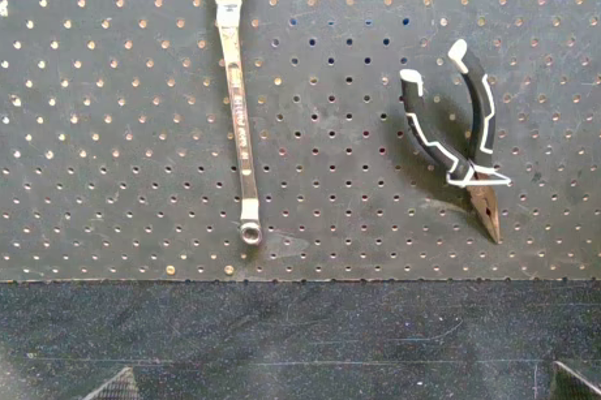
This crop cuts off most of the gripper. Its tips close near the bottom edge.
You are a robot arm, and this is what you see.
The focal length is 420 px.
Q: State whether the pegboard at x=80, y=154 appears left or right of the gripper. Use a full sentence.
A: Measured against the claw, the pegboard at x=80, y=154 lies left.
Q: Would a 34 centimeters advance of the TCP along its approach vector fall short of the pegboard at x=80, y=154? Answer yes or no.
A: no
